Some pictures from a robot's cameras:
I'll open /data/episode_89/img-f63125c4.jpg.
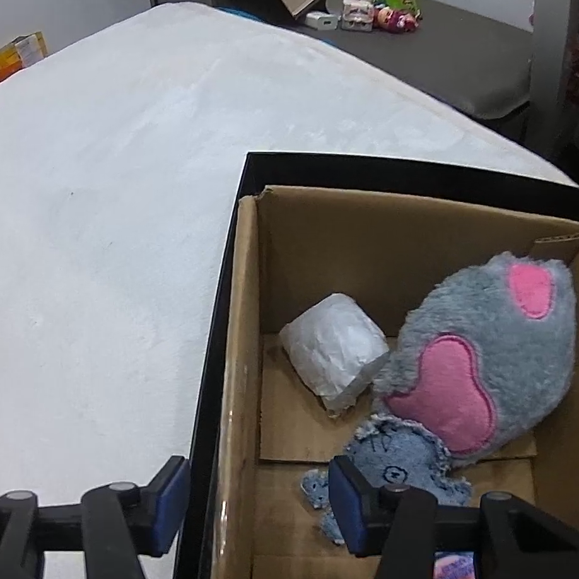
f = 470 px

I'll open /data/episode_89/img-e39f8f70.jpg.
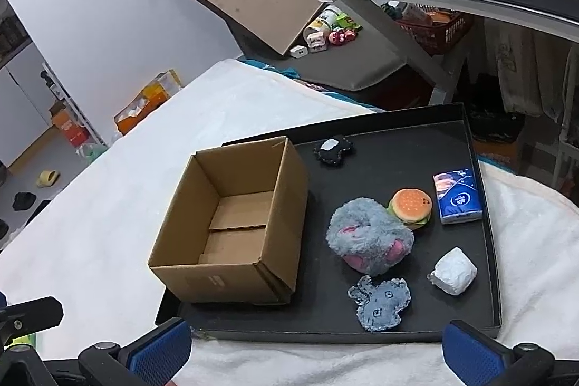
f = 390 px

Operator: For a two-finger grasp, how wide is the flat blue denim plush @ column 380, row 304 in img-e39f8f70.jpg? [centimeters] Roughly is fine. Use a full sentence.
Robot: A gripper closing on the flat blue denim plush @ column 380, row 304 in img-e39f8f70.jpg needs an opening of about 6 centimetres.
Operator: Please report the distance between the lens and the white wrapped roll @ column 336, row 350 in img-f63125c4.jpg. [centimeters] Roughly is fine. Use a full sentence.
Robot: The white wrapped roll @ column 336, row 350 in img-f63125c4.jpg sits 20 centimetres from the camera.
